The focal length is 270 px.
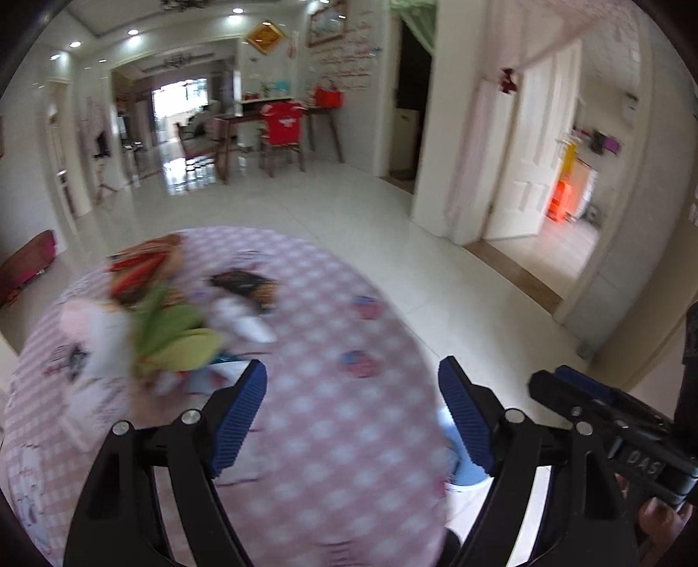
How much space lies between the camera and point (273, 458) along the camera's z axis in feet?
0.483

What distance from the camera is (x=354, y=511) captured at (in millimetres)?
123

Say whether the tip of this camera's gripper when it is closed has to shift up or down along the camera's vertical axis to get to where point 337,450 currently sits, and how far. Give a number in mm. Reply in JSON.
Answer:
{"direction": "down", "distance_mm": 70}

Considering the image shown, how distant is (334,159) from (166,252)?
3.275 m

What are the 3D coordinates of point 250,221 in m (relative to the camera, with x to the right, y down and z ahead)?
(-0.759, -0.533, 1.858)

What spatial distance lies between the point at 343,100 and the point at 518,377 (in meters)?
3.163

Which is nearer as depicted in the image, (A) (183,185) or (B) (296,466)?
(B) (296,466)

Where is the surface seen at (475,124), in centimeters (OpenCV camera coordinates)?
(71.1, -96.6, 120.7)

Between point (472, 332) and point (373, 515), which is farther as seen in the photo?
point (472, 332)

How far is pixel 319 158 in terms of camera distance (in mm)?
3167

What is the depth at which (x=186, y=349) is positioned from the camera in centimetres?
17.1

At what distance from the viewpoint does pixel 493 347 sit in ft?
3.724

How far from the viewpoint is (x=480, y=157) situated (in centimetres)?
131.3

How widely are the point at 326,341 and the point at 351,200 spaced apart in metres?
2.112

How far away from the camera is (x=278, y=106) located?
209.4cm

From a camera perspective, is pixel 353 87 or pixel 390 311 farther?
pixel 353 87

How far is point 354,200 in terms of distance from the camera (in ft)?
7.142

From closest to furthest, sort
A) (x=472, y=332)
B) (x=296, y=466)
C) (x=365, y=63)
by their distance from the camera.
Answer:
1. (x=296, y=466)
2. (x=472, y=332)
3. (x=365, y=63)

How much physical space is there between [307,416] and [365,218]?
1892mm

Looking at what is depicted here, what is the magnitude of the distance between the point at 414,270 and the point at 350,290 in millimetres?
1294

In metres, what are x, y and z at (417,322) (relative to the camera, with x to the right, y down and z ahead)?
(0.305, 0.142, 1.224)

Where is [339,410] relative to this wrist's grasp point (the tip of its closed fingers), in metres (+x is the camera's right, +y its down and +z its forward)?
(-0.009, 0.050, 0.049)

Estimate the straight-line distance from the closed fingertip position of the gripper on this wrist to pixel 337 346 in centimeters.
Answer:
9.3

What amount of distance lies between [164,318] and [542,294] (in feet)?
6.221

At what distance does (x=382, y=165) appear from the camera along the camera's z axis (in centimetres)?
264.3

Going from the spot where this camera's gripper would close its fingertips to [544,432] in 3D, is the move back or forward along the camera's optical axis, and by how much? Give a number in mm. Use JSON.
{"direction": "back", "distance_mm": 68}

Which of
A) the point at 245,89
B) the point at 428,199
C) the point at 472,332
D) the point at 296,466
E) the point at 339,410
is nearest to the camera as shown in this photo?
the point at 296,466
